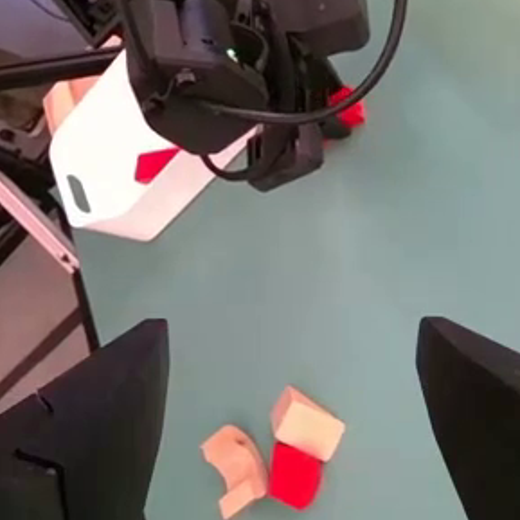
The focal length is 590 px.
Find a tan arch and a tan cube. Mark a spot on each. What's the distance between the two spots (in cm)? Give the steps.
Tan arch: pixel (233, 468), depth ≈ 43.5 cm
Tan cube: pixel (308, 420), depth ≈ 40.7 cm
Gap in the image plane ≈ 7.0 cm
Depth gap = 43.5 − 40.7 = 2.8 cm
Total distance = √(gap in the image plane² + depth gap²) = √(7.0² + 2.8²) = 7.5 cm
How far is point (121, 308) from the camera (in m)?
0.60
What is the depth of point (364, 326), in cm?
42.2
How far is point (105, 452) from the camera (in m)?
0.07
